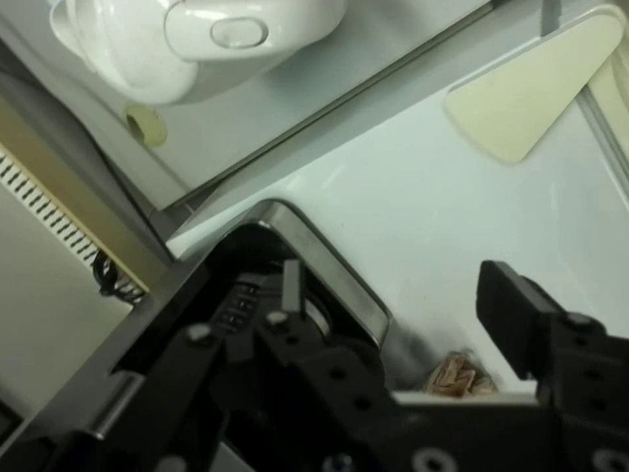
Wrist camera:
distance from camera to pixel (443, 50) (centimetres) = 46
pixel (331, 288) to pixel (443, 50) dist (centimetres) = 25
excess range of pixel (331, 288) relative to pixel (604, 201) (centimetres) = 7
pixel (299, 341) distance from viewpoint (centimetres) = 11
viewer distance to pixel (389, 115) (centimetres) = 43
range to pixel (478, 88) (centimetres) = 37
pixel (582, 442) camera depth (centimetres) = 8
